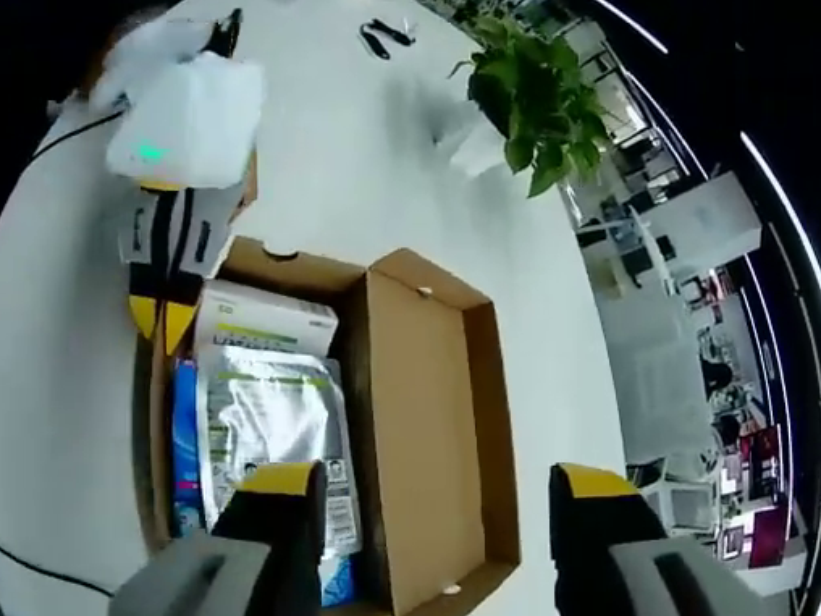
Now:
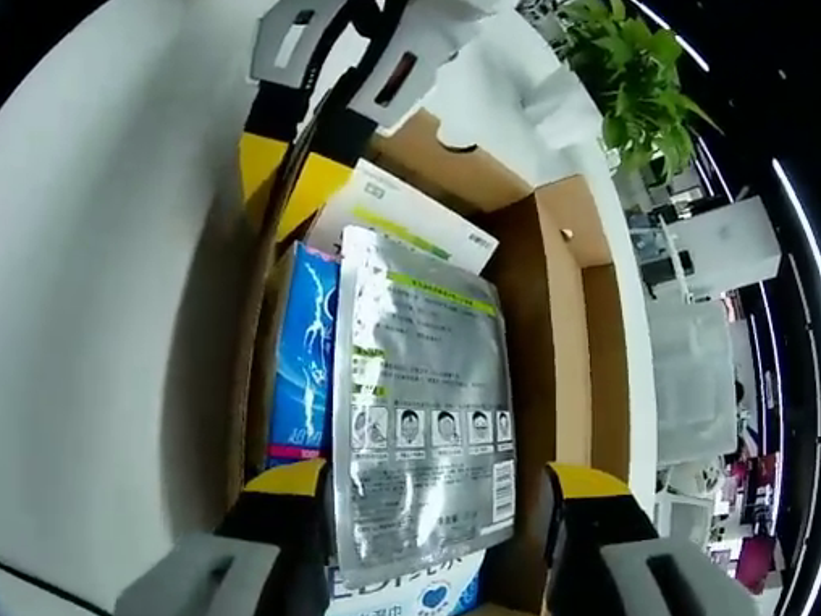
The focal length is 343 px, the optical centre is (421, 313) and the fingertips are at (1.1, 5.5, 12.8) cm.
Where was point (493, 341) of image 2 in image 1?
[325, 406]
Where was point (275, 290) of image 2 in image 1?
[170, 389]
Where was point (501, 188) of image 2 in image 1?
[335, 274]
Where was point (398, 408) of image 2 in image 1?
[245, 467]
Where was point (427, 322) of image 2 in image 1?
[263, 403]
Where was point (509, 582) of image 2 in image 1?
[371, 586]
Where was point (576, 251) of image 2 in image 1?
[445, 300]
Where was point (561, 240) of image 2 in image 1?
[418, 298]
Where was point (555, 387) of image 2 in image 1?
[374, 436]
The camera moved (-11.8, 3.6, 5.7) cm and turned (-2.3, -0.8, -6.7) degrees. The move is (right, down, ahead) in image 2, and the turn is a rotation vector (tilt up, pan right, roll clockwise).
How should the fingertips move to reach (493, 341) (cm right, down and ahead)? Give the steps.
In image 1: (325, 406)
Lens distortion: small
Without the rotation = (325, 406) rotated by (2.3, 0.8, 6.7) degrees = (322, 380)
Disparity in x = 322 - 493 = -171 px
Pixels from centre = 322 - 421 = -99 px
Depth = (focal length * move right - pixels from centre * move ahead) / disparity = (343 * (-11.8) - (-99) * 5.7) / (-171) = (-4047.4 - (-564.3)) / (-171) = -3483.1 / (-171) = 20.4 cm
Right of the camera = (x - centre x) * depth / focal length = (493 - 421) * 20.4 / 343 = 4.3 cm
Down from the camera = (y - centre y) * depth / focal length = (341 - 313) * 20.4 / 343 = 1.7 cm
From the fingertips = (right, down, depth) - fingertips = (4.3, 1.7, 20.4) - (1.1, 5.5, 12.8) = (3.2, -3.8, 7.6) cm
If I closed now, would that point be between the fingertips? no
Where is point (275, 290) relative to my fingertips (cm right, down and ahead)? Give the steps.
In image 1: (170, 389)
Lens distortion: too large to triangulate
Estimated depth ~ 13.9 cm
Right of the camera ~ -6.3 cm
Down from the camera ~ -1.0 cm
From the fingertips = (right, down, depth) - fingertips = (-6.3, -1.0, 13.9) - (1.1, 5.5, 12.8) = (-7.4, -6.5, 1.1) cm
If I closed now, would that point be between the fingertips? no
